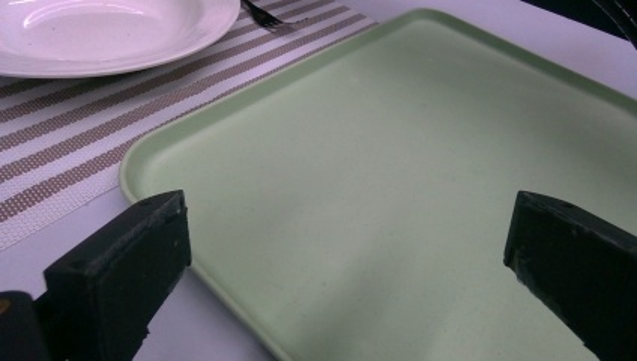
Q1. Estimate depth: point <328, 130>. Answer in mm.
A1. 227

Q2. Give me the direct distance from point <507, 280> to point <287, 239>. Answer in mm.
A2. 120

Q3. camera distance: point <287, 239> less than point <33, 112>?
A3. yep

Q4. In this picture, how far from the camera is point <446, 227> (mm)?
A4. 190

